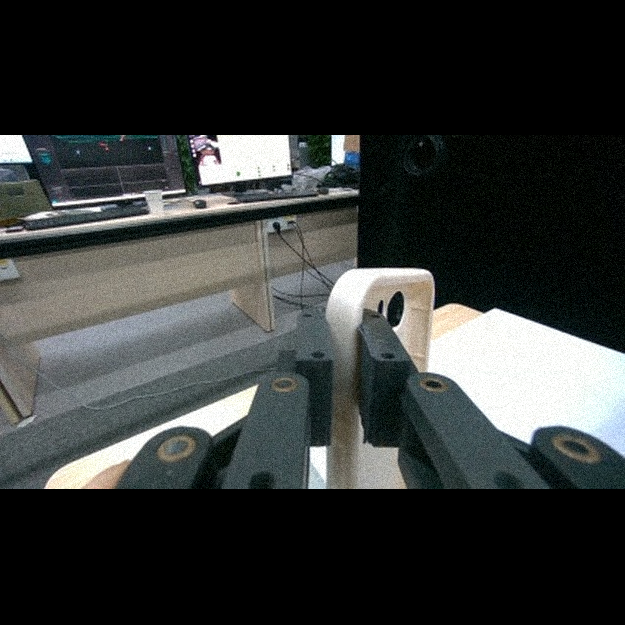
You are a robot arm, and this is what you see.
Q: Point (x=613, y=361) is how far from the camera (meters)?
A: around 0.50 m
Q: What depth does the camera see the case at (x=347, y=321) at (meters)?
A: around 0.10 m
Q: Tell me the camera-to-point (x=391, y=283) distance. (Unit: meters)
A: around 0.13 m
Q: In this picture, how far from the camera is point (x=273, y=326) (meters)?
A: around 1.89 m
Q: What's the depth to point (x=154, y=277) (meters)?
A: around 1.44 m
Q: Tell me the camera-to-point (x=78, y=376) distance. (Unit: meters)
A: around 1.59 m
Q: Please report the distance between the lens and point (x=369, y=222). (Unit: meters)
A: around 1.43 m
